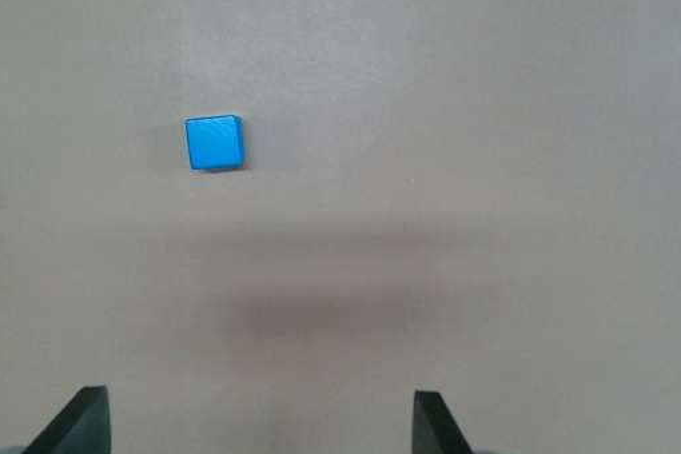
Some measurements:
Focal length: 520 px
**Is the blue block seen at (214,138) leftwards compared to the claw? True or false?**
true

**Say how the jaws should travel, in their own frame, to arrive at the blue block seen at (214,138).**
left by 0.070 m; up by 0.093 m; forward by 0.357 m

